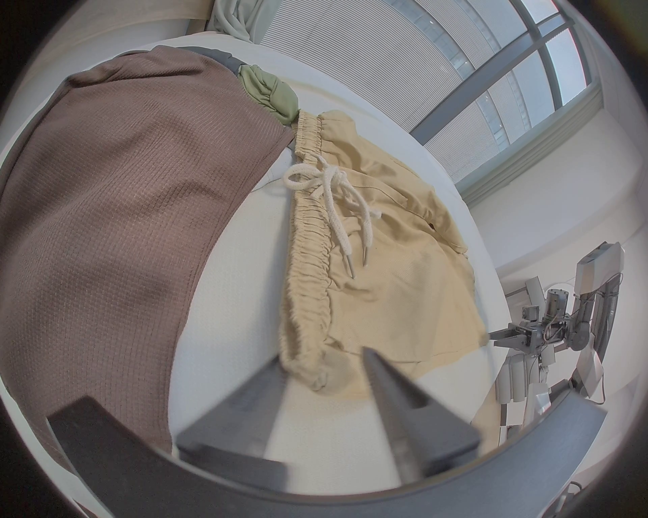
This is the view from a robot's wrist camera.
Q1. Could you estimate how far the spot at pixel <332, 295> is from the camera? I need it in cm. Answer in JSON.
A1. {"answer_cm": 13.5}

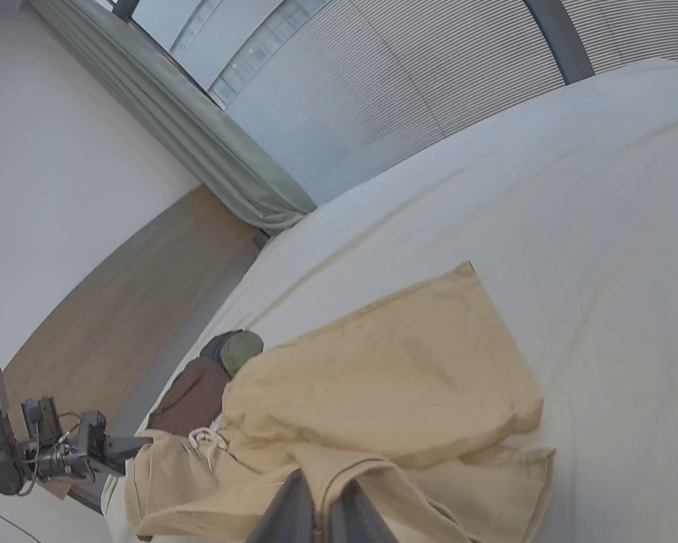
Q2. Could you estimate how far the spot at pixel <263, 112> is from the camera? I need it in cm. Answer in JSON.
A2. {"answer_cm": 126.1}

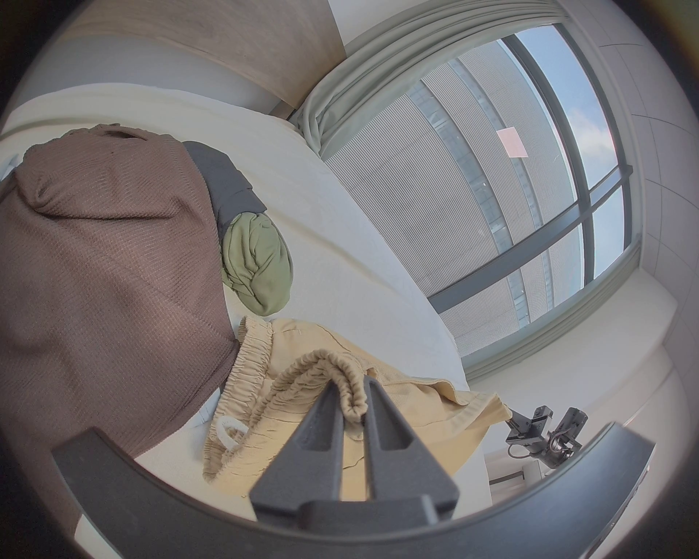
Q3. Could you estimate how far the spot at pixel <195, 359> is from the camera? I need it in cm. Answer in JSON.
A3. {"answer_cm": 10.8}

